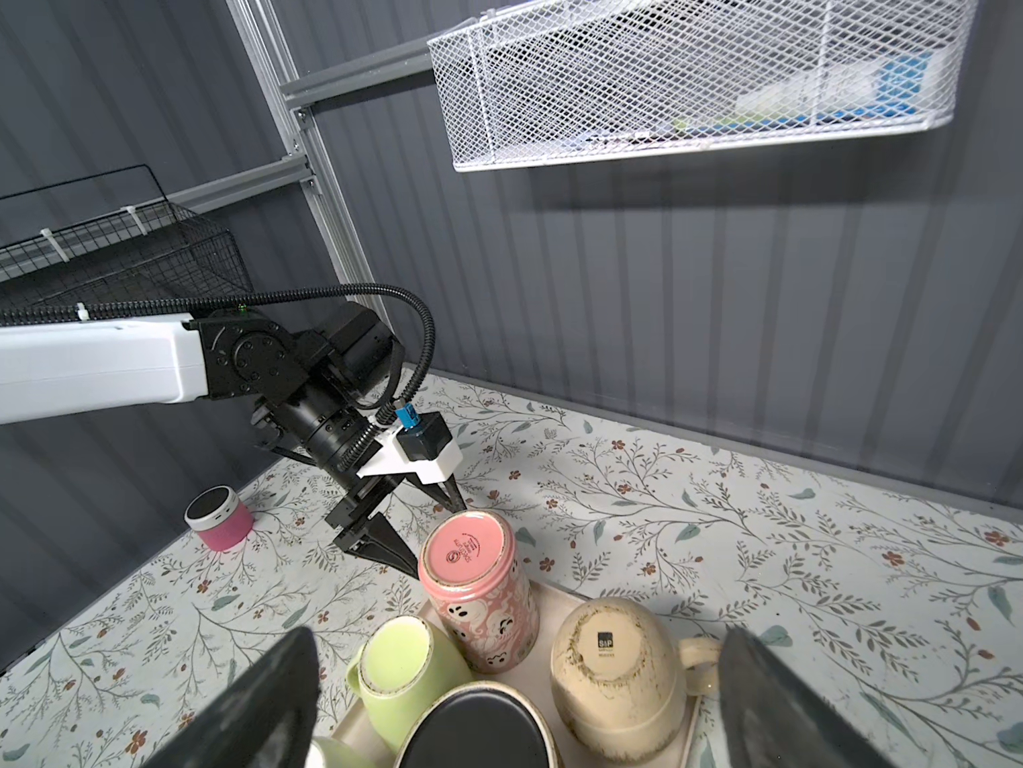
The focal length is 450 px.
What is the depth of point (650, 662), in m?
0.31
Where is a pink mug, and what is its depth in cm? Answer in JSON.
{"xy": [476, 587], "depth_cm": 35.0}
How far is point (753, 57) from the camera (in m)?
0.32
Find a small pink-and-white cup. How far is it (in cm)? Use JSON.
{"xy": [221, 520], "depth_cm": 59.0}
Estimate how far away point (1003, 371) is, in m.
0.39
